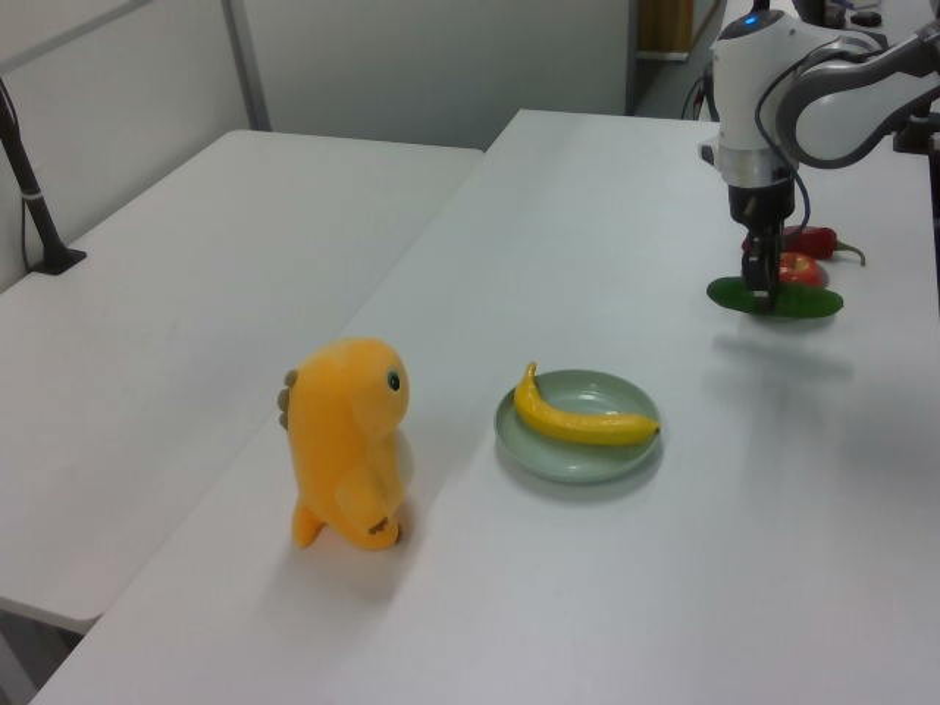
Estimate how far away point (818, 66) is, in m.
0.902
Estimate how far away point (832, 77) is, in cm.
86.6
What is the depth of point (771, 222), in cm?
106.1
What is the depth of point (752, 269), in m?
1.074
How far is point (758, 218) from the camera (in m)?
1.060
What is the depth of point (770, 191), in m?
1.042
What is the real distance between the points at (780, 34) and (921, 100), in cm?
16.8
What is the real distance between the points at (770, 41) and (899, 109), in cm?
15.8
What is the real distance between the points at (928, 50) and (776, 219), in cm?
27.2
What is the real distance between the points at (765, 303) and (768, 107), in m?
0.261
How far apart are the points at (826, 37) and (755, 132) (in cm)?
11.7
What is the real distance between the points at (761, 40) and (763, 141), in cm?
11.1
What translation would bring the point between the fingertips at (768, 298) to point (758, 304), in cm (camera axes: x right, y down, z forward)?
-2.3, 0.9, -2.9
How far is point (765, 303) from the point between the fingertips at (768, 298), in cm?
3.8
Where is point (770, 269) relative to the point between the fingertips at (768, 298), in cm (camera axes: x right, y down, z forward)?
-1.8, -3.3, -6.0
